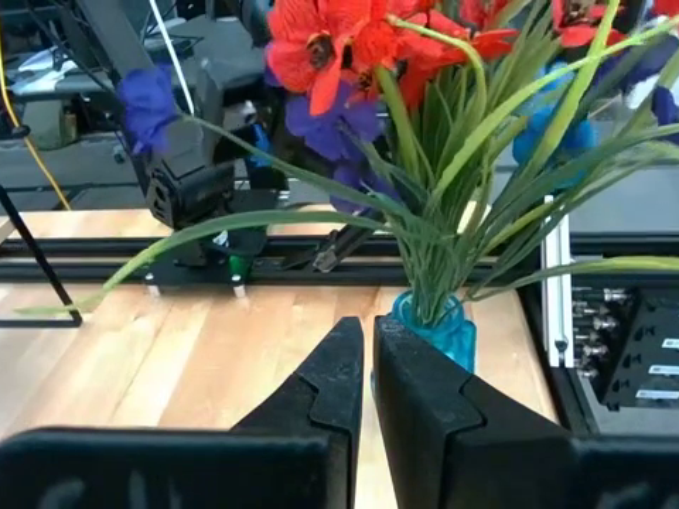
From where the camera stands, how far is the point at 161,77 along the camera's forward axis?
0.451 meters

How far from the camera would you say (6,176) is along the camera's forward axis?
287.4 centimetres

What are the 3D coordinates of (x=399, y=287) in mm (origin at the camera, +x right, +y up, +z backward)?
(65, -37, -513)

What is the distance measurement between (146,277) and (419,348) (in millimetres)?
497

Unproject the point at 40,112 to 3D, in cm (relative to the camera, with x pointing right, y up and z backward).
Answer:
(-213.9, 101.8, -312.4)

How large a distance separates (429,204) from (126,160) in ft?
10.494

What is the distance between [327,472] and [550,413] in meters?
0.400

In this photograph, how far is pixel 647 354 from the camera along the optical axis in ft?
1.679

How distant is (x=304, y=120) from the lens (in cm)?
14.8

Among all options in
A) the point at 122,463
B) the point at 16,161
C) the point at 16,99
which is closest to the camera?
the point at 122,463

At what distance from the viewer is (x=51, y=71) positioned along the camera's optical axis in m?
1.757

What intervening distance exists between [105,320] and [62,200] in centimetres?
245.1

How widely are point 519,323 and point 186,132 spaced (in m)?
0.381

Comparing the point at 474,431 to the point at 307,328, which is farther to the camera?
the point at 307,328

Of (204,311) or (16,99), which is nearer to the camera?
(204,311)

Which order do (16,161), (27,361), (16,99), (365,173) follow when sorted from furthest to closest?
(16,161) → (16,99) → (27,361) → (365,173)

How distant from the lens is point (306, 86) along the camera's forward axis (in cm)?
14.1

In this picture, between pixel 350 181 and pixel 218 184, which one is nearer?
pixel 350 181

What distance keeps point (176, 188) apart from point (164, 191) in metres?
0.020

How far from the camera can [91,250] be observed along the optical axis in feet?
1.938

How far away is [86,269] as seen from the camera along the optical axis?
56.2 centimetres

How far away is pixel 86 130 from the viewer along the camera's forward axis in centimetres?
337.8

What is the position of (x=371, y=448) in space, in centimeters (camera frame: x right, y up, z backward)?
(2.4, -15.3, -36.0)
